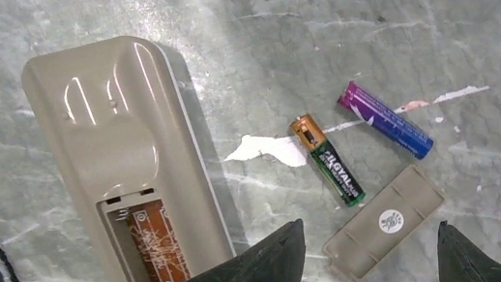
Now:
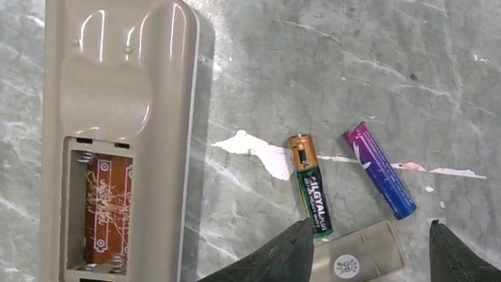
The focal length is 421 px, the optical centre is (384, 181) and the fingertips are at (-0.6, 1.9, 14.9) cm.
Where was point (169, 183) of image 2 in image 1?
[202, 209]
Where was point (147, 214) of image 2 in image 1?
[195, 244]
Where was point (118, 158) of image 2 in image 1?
[149, 204]
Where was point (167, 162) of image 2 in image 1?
[192, 190]
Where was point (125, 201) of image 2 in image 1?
[171, 240]
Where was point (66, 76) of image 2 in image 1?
[72, 150]
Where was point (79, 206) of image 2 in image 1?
[136, 260]
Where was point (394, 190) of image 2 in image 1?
[406, 133]
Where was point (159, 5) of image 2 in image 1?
[121, 51]
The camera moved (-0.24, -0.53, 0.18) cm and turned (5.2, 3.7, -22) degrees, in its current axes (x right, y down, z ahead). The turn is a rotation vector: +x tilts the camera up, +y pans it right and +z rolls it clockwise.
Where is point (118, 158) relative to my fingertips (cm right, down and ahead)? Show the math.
Same point in image 1: (149, 204)
Lens distortion: small
With the camera's turn undone = (149, 204) rotated by (-5.2, -3.7, 22) degrees = (114, 144)
Disparity in y = 144 − 158 = -14 px
Pixels from centre = 144 − 181 = -37 px
Depth = (focal length × move down − pixels from centre × move ahead) ÷ disparity = (421 × (-0.53) − (-37) × 0.18) ÷ (-14) = (-223.13 − (-6.66)) ÷ (-14) = -216.47 ÷ (-14) = 15.5 cm
Right of the camera = (x − centre x) × depth ÷ focal length = (118 − 384) × 15.5 ÷ 421 = -9.8 cm
Down from the camera = (y − centre y) × depth ÷ focal length = (158 − 181) × 15.5 ÷ 421 = -0.8 cm
Offset = (right, down, depth) − fingertips = (-9.8, -0.8, 15.5) − (-0.6, 1.9, 14.9) = (-9.2, -2.7, 0.6) cm
Between the fingers? no
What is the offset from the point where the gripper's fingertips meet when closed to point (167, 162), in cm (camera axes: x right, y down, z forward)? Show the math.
Same point in image 1: (192, 190)
Lens distortion: small
With the camera's turn undone = (192, 190) rotated by (-5.2, -3.7, 22) degrees = (163, 148)
Disparity in y = 148 − 162 = -14 px
Pixels from centre = 148 − 181 = -33 px
Depth = (focal length × move down − pixels from centre × move ahead) ÷ disparity = (421 × (-0.53) − (-33) × 0.18) ÷ (-14) = (-223.13 − (-5.94)) ÷ (-14) = -217.19 ÷ (-14) = 15.5 cm
Right of the camera = (x − centre x) × depth ÷ focal length = (167 − 384) × 15.5 ÷ 421 = -8.0 cm
Down from the camera = (y − centre y) × depth ÷ focal length = (162 − 181) × 15.5 ÷ 421 = -0.7 cm
Offset = (right, down, depth) − fingertips = (-8.0, -0.7, 15.5) − (-0.6, 1.9, 14.9) = (-7.4, -2.6, 0.6) cm
Between the fingers? no
